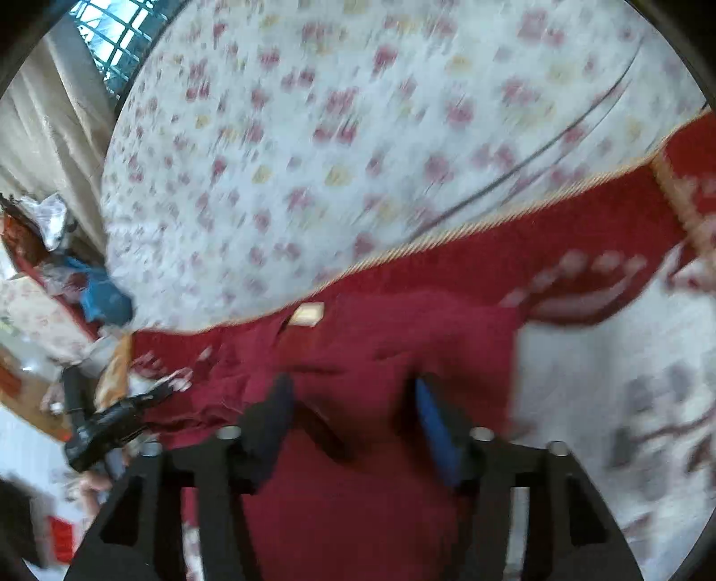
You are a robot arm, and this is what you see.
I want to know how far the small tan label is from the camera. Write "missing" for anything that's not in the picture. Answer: 29.2cm
